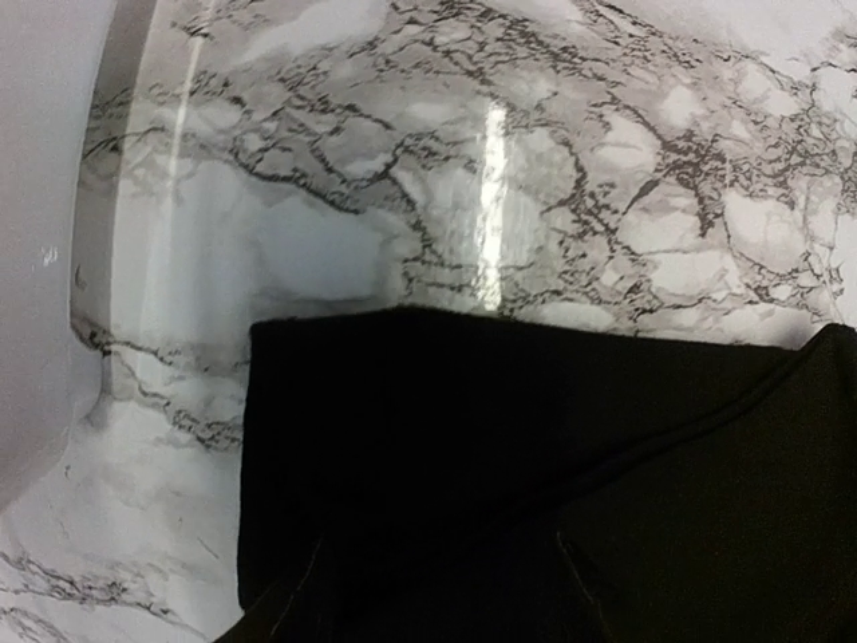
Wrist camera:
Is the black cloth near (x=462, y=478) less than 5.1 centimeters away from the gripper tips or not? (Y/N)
Y
